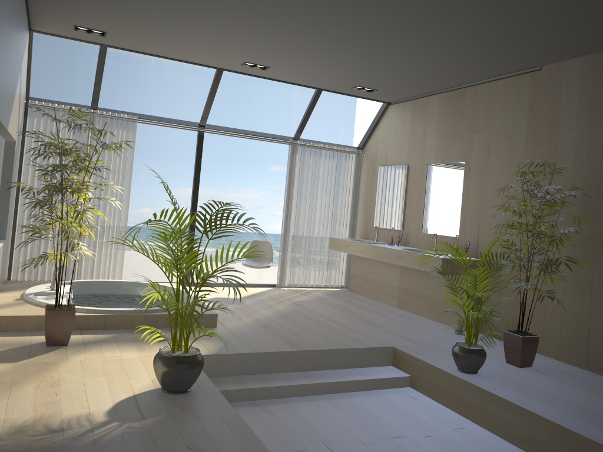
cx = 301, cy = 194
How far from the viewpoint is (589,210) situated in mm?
4541

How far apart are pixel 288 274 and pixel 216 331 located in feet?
9.21

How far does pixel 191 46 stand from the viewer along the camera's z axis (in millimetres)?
5520

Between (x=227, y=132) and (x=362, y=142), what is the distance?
7.03 feet

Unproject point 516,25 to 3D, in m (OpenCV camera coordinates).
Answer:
(1.71, -1.35, 4.14)

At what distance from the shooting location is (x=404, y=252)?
595 centimetres

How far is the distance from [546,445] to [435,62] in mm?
3579

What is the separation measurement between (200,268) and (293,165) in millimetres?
4349

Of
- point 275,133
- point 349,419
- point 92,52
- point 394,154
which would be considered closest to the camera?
point 349,419

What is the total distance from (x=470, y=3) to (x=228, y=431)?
327 cm

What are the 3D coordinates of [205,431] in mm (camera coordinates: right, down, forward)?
(-479, 1187, 2611)

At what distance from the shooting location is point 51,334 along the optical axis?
3752mm

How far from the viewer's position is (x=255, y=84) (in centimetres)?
1761

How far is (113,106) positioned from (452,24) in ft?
45.5

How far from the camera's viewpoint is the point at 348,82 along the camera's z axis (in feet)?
21.1

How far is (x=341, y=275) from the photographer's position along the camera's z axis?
25.3 ft

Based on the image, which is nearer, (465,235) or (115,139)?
(465,235)

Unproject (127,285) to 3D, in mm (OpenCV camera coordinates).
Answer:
(-1959, 1018, 5868)

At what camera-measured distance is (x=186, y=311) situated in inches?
120

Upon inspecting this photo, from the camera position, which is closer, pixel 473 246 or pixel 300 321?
pixel 300 321

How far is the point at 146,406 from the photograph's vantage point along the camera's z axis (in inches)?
112

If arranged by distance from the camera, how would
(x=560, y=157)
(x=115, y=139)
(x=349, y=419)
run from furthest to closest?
(x=115, y=139) > (x=560, y=157) > (x=349, y=419)

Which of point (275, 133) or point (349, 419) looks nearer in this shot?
point (349, 419)
